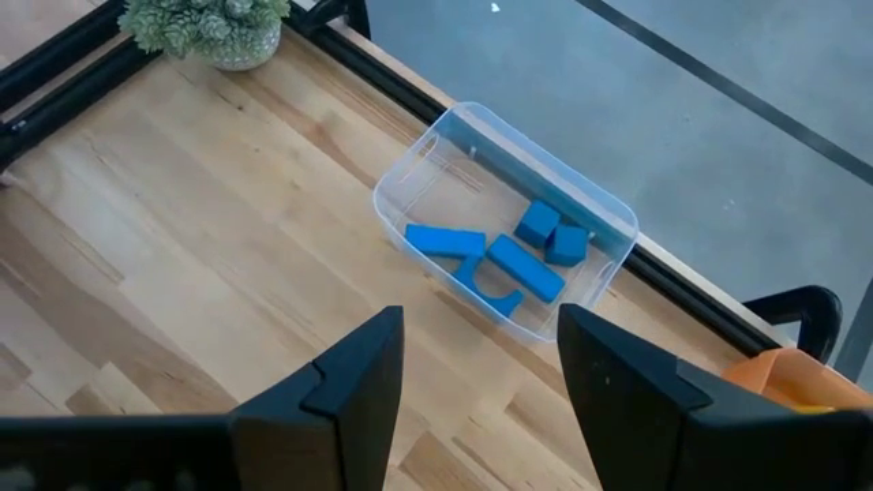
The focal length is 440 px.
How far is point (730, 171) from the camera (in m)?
1.638
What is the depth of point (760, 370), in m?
0.363
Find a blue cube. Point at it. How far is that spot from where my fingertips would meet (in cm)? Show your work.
Where the fingertips would meet: pixel (487, 322), depth ≈ 10.9 cm
Blue cube: pixel (540, 218), depth ≈ 42.2 cm
Ahead = object depth − fingertip depth = 42.2 − 10.9 = 31.3 cm
Right of the fingertips ≈ 8.1 cm
Down from the fingertips ≈ -4.5 cm
Straight-line distance = √(ahead² + right² + down²) = √(31.3² + 8.1² + (-4.5)²) = 32.6 cm
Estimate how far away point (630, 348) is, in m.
0.080
